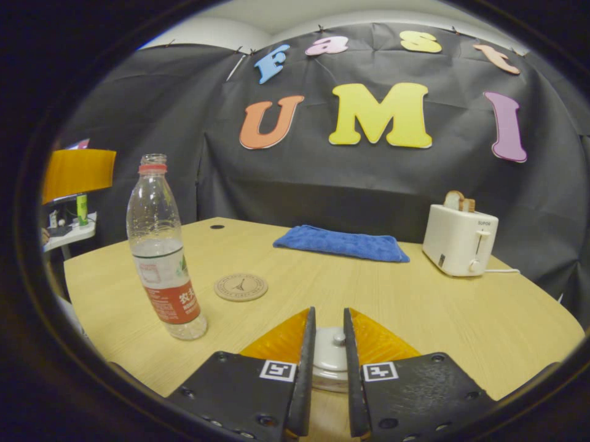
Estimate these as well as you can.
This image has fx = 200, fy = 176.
Of the white ceramic teapot lid at pixel (x=331, y=348) and the white two-slot toaster at pixel (x=459, y=240), which is a longer way from the camera?
Of the white ceramic teapot lid at pixel (x=331, y=348) and the white two-slot toaster at pixel (x=459, y=240), the camera is farther from the white two-slot toaster.
Camera-wise, the folded blue towel at pixel (x=342, y=243) or the small round tan coaster at pixel (x=240, y=286), which is closer?
Weighing the folded blue towel at pixel (x=342, y=243) against the small round tan coaster at pixel (x=240, y=286) for camera distance, the nearer is the small round tan coaster.
Checking: how far is the light wooden table at pixel (x=460, y=313) from my camera right now (metres)?
Measured from the camera, the light wooden table at pixel (x=460, y=313) is 0.187 m away.
Verify: pixel (x=326, y=206) has smaller depth from the camera than pixel (x=456, y=212). (Y/N)
N
Checking: how far is the small round tan coaster at pixel (x=240, y=286) from pixel (x=275, y=189) (metres)?
A straight line from the small round tan coaster at pixel (x=240, y=286) to pixel (x=275, y=189) would be 0.531 m long.
checking depth order, pixel (x=353, y=271) or pixel (x=275, y=189) nearer the camera?
Out of pixel (x=353, y=271) and pixel (x=275, y=189), closest to the camera is pixel (x=353, y=271).
